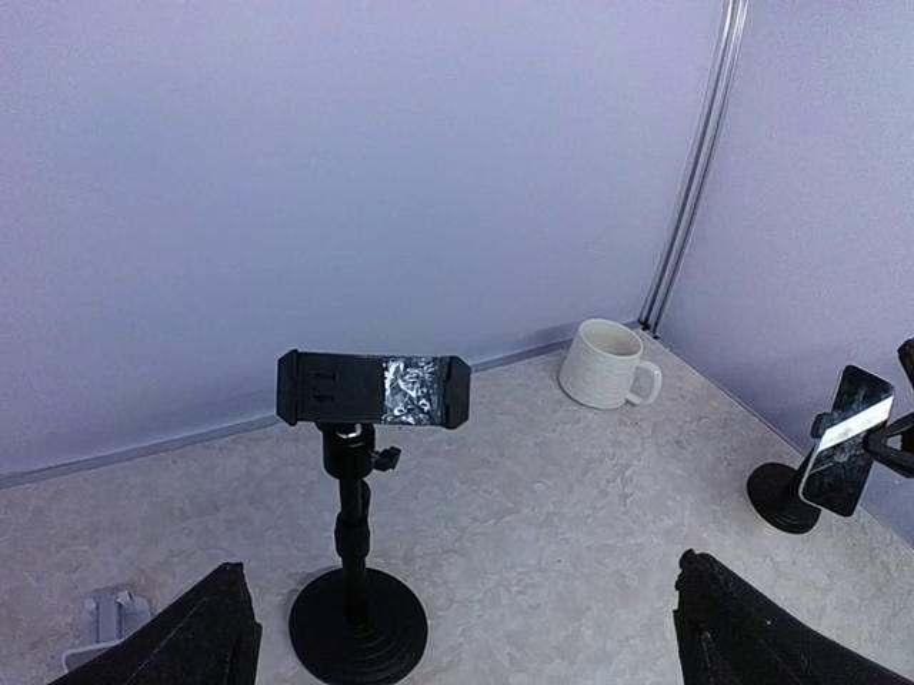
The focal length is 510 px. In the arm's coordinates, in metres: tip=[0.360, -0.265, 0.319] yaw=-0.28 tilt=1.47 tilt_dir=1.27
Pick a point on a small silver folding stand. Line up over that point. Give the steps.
Small silver folding stand: at (119, 612)
Going straight down, the gripper lands: below the picture
Gap right in the picture ≈ -0.241 m
Gap up in the picture ≈ 0.091 m
Picture right, in the arm's axes = (cos(yaw), sin(yaw)) = (cos(-0.28), sin(-0.28)) = (0.961, -0.276)
Picture up, in the arm's axes = (-sin(yaw), cos(yaw)) = (0.276, 0.961)
Move = gap right × picture right + gap up × picture up = -0.241 × (0.961, -0.276) + 0.091 × (0.276, 0.961) = (-0.206, 0.154) m
Goal = tip + move = (0.360, -0.265) + (-0.206, 0.154) = (0.154, -0.111) m
Length of the move = √((-0.206)² + 0.154²) = 0.257 m
Lined up to begin with (within 0.02 m)? 0.257 ≥ 0.02, so no
